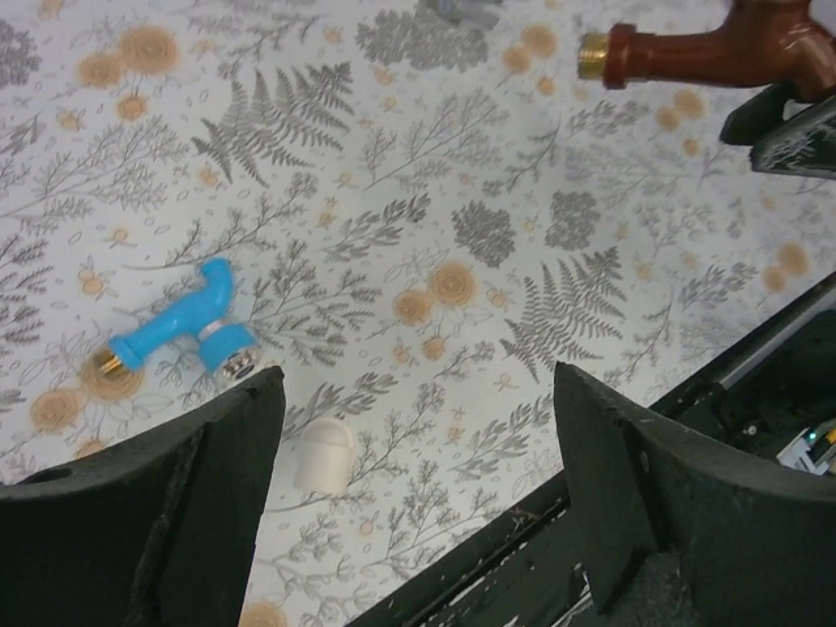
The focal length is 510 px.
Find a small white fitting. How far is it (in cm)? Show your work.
Position in the image: (324, 455)
Opposite edges: (298, 452), (355, 459)
Span in the image = √((355 − 298)² + (459 − 452)²) = 57 px
Real span ≈ 3.7 cm
Depth = focal length × real span ÷ span in the image = 510 × 3.7 ÷ 57 = 33.1 cm
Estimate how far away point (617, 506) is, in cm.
10.0
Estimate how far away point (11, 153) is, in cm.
37.0
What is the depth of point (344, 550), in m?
0.365
